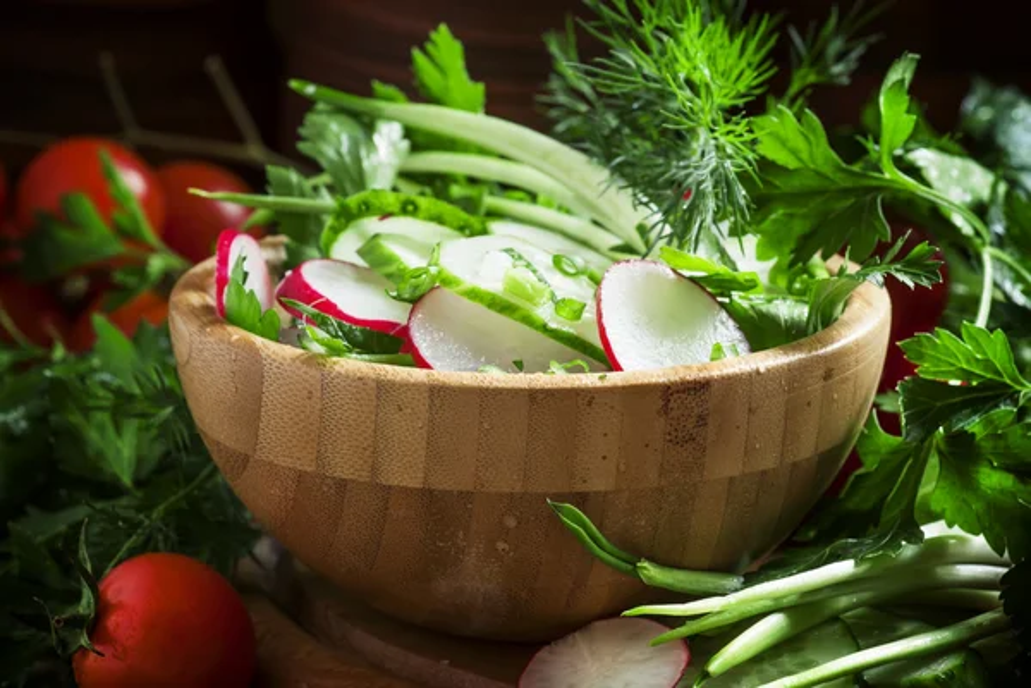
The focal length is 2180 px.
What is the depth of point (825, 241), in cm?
46.3
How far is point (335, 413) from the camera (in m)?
0.42
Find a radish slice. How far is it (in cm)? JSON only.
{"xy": [478, 337], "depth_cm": 43.7}
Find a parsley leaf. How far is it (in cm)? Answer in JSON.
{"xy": [813, 193], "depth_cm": 46.3}
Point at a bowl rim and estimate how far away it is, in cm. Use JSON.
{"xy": [756, 362], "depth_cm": 42.1}
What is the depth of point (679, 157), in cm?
46.8
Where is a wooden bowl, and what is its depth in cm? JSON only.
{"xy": [521, 448], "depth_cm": 41.2}
